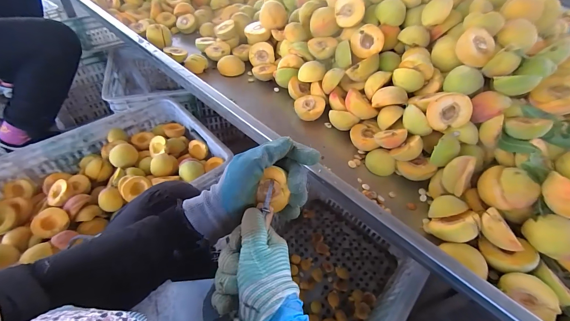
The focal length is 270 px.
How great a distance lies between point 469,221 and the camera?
371mm

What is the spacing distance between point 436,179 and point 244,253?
1.152 feet

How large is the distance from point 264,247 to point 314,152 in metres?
0.125

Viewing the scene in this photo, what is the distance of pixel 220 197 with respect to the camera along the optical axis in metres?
0.308

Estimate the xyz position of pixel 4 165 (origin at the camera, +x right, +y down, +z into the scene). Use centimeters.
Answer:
(-65.4, 1.2, 61.7)

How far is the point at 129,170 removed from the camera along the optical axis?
664 mm

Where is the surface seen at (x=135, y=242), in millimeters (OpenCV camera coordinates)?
(-165, 91, 293)

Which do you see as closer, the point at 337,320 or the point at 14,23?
the point at 337,320

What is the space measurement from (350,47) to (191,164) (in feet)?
1.507

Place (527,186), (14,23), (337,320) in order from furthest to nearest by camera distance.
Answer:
(14,23) > (337,320) > (527,186)

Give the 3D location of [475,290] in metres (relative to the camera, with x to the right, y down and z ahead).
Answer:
(0.227, 0.155, 0.315)

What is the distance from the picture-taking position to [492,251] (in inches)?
14.46

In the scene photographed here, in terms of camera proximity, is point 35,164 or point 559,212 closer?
point 559,212

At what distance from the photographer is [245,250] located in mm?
268

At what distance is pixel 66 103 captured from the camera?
102.1cm

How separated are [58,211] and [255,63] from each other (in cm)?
56.3

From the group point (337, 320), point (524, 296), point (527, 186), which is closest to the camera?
point (524, 296)

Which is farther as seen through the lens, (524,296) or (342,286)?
(342,286)

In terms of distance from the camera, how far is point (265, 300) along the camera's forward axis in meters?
0.243

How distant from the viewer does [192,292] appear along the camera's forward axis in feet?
1.306

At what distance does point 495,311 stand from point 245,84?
2.043 ft

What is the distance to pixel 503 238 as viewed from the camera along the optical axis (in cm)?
34.9

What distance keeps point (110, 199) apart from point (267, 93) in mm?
448
